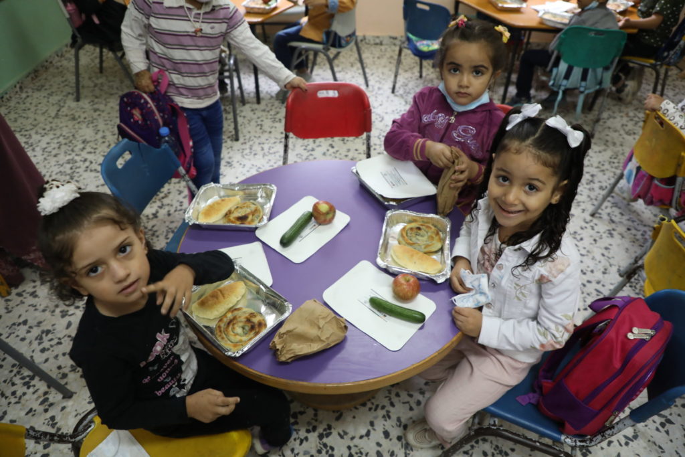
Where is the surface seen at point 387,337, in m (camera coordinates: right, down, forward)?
(0.12, 0.29, 1.00)

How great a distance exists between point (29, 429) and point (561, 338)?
4.85ft

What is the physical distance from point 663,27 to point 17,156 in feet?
15.5

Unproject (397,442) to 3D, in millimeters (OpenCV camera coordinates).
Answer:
(222, 871, 1511)

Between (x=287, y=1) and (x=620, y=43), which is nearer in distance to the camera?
(x=620, y=43)

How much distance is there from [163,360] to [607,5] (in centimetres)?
453

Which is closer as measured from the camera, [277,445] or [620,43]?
[277,445]

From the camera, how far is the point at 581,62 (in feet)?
9.60

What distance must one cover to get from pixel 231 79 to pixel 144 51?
1176 millimetres

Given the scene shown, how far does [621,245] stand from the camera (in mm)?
2354

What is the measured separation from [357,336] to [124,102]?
61.9 inches

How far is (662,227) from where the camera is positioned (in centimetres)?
135

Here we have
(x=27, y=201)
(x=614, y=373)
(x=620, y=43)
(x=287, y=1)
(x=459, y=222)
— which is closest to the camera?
(x=614, y=373)

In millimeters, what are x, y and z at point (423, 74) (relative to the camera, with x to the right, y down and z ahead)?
(914, -1744, 4211)

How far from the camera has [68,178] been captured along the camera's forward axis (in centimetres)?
278

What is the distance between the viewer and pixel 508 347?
110 centimetres

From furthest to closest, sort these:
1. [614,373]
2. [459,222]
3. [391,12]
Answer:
1. [391,12]
2. [459,222]
3. [614,373]

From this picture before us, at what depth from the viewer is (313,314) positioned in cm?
100

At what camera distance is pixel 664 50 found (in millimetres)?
3111

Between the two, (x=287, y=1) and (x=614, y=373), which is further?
(x=287, y=1)

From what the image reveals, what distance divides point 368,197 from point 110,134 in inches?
113

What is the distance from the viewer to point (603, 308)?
3.55 ft

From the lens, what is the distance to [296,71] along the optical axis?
13.4ft
